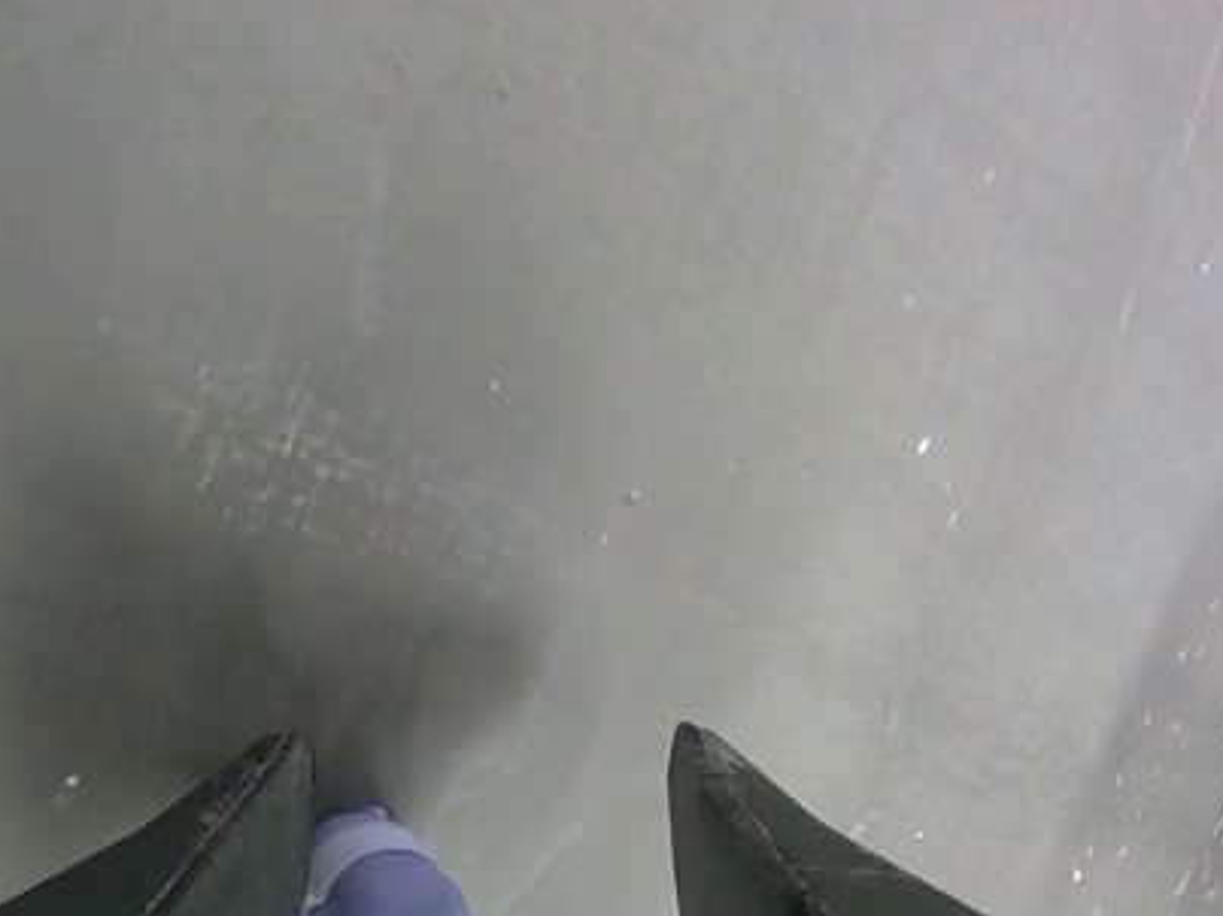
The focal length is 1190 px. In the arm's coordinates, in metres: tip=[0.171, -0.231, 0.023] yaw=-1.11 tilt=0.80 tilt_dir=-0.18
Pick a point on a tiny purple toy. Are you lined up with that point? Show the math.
Tiny purple toy: pixel (383, 908)
Where the gripper would land, going straight down: (430, 724)
Gap right in the picture ~ -0.017 m
Gap up in the picture ~ -0.015 m
Picture right, in the arm's axes = (cos(yaw), sin(yaw)) = (cos(-1.11), sin(-1.11)) = (0.445, -0.896)
Picture up, in the arm's axes = (-sin(yaw), cos(yaw)) = (0.896, 0.445)
Move = gap right * picture right + gap up * picture up = -0.017 * (0.445, -0.896) + (-0.015) * (0.896, 0.445) = (-0.021, 0.009) m
Goal = tip + move = (0.171, -0.231) + (-0.021, 0.009) = (0.150, -0.222) m
Length of the move = sqrt((-0.021)**2 + 0.009**2) = 0.023 m
Lined up (within 0.02 m)? 0.023 >= 0.02, so no
